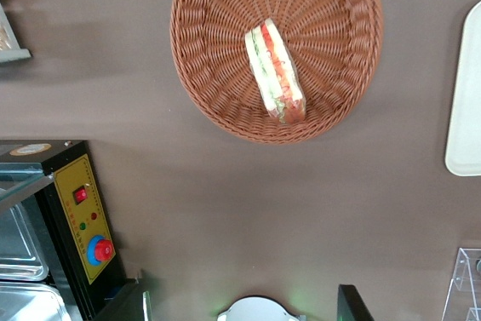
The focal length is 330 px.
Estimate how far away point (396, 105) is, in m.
0.521
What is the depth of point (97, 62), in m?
0.545
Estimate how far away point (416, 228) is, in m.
0.612
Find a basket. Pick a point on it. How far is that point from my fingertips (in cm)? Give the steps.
Where the fingertips would meet: at (243, 290), depth ≈ 16.3 cm
Basket: at (327, 17), depth ≈ 46.9 cm
Ahead = object depth − fingertip depth = 46.9 − 16.3 = 30.6 cm
Right of the fingertips ≈ 9.7 cm
Down from the fingertips ≈ -29.0 cm
Total distance = √(ahead² + right² + down²) = √(30.6² + 9.7² + (-29.0)²) = 43.3 cm
